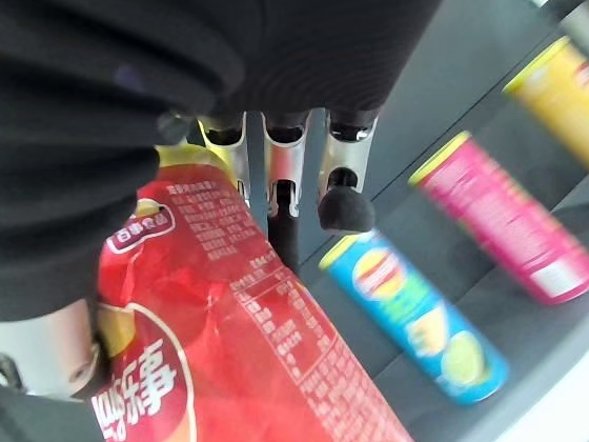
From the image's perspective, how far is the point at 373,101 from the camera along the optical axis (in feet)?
0.261

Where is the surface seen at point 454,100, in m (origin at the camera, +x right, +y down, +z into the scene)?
(0.245, -0.185, 0.533)

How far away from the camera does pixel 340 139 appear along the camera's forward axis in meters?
0.117

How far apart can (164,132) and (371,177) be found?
1.632ft

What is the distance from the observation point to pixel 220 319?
3.42 inches

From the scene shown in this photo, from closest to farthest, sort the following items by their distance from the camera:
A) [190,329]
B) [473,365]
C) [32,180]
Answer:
[32,180] < [190,329] < [473,365]

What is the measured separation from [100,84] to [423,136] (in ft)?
1.799

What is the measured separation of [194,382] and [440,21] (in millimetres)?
631

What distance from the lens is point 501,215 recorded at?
353mm

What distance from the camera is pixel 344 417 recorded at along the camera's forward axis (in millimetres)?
86

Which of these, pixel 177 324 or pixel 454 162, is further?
pixel 454 162

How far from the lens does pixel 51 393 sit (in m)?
0.071

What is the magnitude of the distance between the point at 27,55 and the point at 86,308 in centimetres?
5.1

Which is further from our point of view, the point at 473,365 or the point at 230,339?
the point at 473,365

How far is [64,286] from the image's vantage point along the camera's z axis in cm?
5.8

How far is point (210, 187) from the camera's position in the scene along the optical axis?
11.9 centimetres

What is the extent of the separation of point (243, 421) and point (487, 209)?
35.2 cm

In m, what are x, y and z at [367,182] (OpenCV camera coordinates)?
(0.113, -0.060, 0.528)

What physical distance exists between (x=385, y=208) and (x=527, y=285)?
0.206m

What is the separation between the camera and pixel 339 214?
124 millimetres

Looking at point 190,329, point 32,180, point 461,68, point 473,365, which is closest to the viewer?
point 32,180

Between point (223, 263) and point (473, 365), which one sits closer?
point (223, 263)

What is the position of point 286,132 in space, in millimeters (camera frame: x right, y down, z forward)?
(-3, -34, 128)
